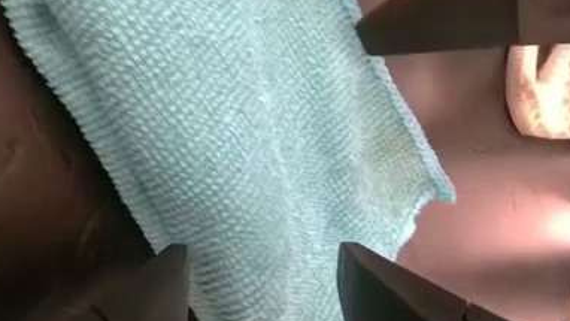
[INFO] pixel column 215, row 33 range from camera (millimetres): 116
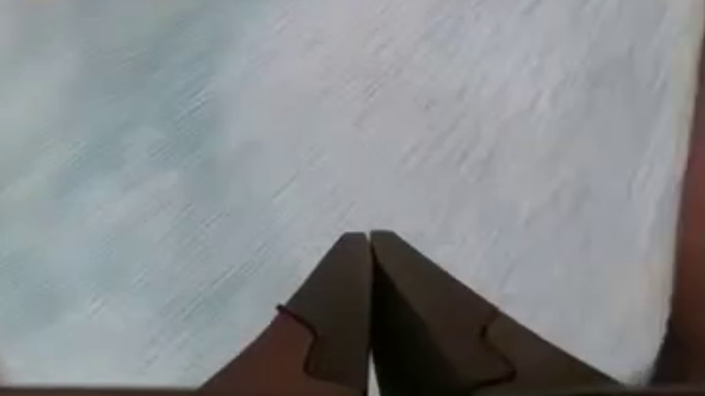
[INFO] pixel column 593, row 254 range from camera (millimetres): 158
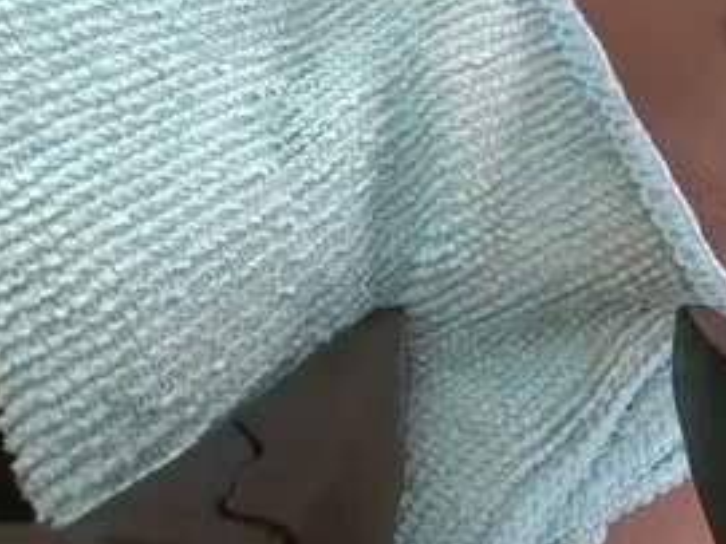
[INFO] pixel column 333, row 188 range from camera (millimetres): 117
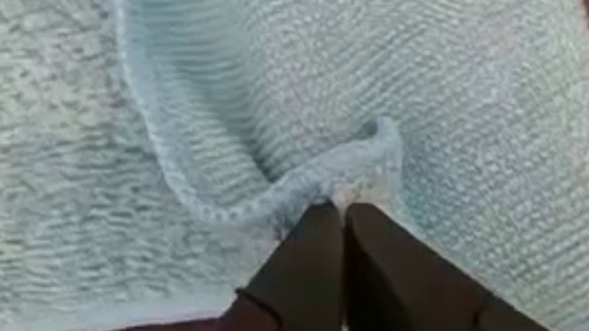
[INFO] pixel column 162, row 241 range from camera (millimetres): 138
